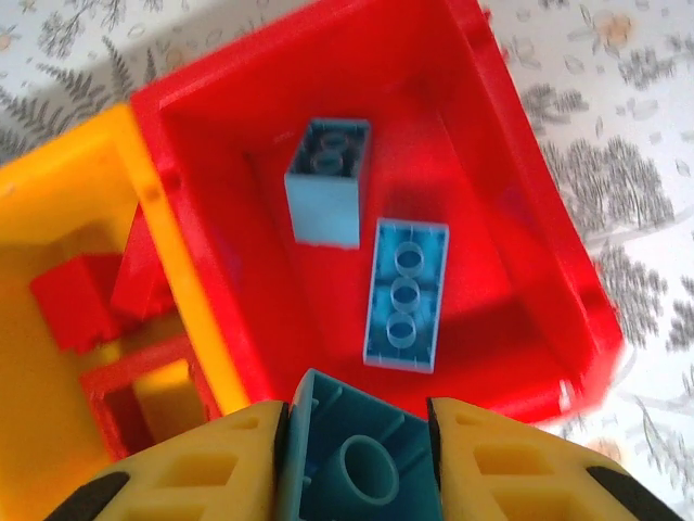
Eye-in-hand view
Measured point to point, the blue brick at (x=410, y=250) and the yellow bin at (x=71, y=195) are 150 mm apart.
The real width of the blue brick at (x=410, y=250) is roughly 32 mm.
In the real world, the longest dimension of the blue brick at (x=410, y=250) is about 66 mm.
